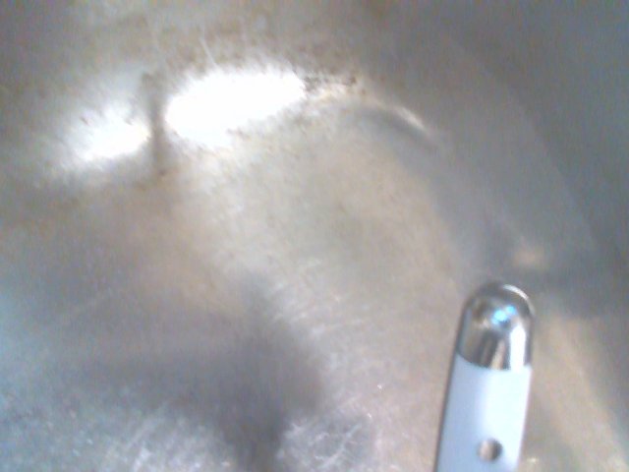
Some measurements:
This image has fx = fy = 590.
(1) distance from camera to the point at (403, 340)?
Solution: 165 millimetres.
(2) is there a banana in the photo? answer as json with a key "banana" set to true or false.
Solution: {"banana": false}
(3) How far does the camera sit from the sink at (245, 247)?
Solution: 148 millimetres.
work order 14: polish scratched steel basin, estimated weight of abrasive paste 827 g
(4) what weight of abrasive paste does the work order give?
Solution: the work order gives 827 g of abrasive paste.
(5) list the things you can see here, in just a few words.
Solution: white handle with silver tip, scratched metal surface
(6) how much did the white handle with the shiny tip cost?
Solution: i can't tell its price from a photo.
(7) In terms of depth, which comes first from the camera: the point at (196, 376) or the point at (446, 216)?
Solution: The point at (196, 376).
